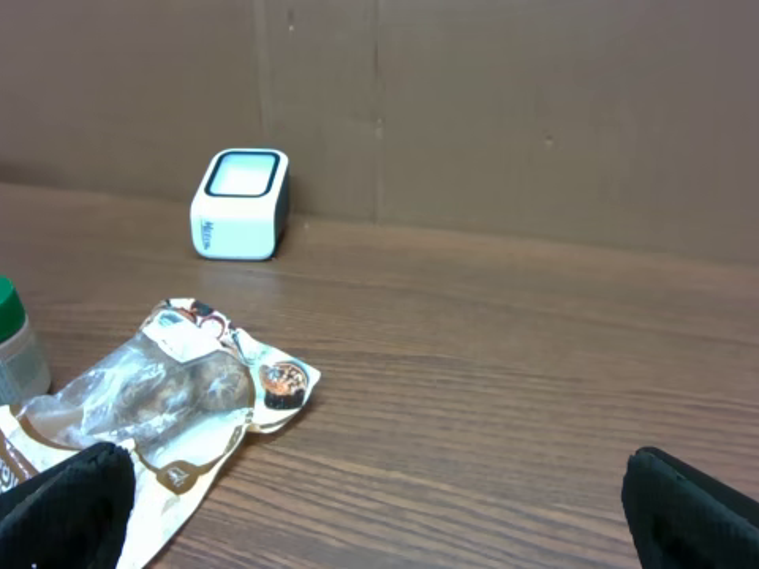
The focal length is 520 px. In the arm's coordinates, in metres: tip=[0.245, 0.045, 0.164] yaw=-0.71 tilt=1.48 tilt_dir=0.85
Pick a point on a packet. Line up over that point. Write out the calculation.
Packet: at (193, 386)
Where the gripper would land: below the image
Gap right in the image: about -0.119 m
Gap up in the image: about 0.186 m
Image right, in the arm's axes = (cos(yaw), sin(yaw)) = (cos(-0.71), sin(-0.71)) = (0.758, -0.652)
Image up, in the arm's axes = (-sin(yaw), cos(yaw)) = (0.652, 0.758)
Move = gap right * image right + gap up * image up = -0.119 * (0.758, -0.652) + 0.186 * (0.652, 0.758) = (0.031, 0.219) m
Goal = tip + move = (0.245, 0.045) + (0.031, 0.219) = (0.276, 0.264) m
Distance to move = sqrt(0.031^2 + 0.219^2) = 0.221 m
Lined up to begin with (within 0.02 m)? 0.221 >= 0.02, so no
